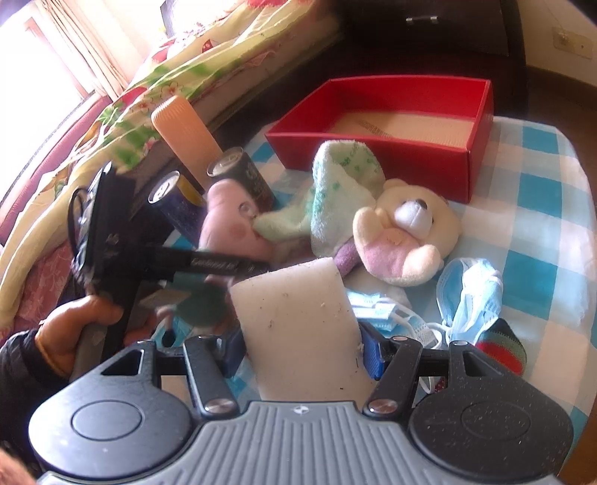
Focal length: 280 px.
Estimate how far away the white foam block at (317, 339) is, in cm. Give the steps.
Real span ≈ 4.8 cm
Edge pixels: (250, 359), (359, 327)
Apparent span = √((359 − 250)² + (359 − 327)²) = 114 px
Depth = focal length × real span ÷ apparent span = 280 × 4.8 ÷ 114 = 11.8 cm
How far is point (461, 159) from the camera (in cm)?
20.7
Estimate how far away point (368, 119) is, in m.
0.412
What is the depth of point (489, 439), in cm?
3.8
